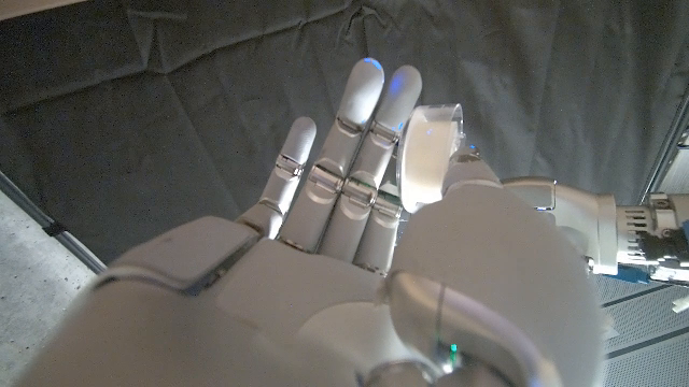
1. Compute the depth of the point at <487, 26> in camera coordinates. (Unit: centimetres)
49.2
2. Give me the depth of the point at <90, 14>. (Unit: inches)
15.7
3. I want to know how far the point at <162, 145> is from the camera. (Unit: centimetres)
50.5
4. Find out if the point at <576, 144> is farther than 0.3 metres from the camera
Yes.
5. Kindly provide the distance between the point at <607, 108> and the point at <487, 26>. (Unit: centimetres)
40.5
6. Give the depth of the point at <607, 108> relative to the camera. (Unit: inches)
23.8
